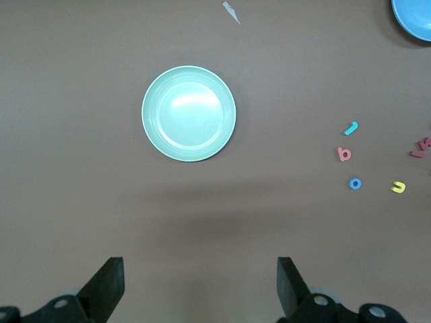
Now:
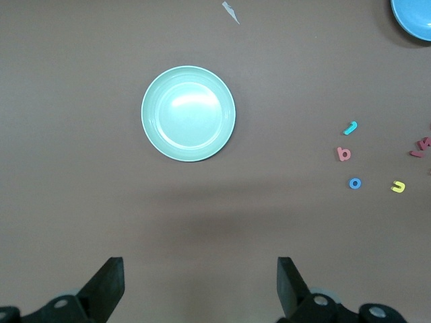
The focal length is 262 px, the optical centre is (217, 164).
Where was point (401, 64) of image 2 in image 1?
[401, 64]
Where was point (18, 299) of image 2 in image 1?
[18, 299]
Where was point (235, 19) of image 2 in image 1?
[236, 19]
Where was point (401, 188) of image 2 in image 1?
[401, 188]
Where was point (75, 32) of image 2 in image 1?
[75, 32]
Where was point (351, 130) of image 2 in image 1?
[351, 131]
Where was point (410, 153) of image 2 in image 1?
[410, 153]
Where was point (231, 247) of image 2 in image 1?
[232, 247]
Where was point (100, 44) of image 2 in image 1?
[101, 43]
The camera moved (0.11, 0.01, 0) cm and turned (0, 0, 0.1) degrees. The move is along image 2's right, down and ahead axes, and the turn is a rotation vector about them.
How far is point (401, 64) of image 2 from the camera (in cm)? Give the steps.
Same point in image 1: (401, 64)
Lens distortion: small
Without the rotation = (401, 64) rotated by (0, 0, -0.1) degrees = (401, 64)
Parallax in x = 401 - 401 = 0 px, too small to triangulate
Depth by eye: about 54.2 cm
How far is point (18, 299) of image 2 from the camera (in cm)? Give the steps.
Same point in image 1: (18, 299)
Lens distortion: small
Without the rotation = (18, 299) rotated by (0, 0, -0.1) degrees = (18, 299)
Parallax in x = 18 - 18 = 0 px, too small to triangulate
Depth by eye: about 63.7 cm
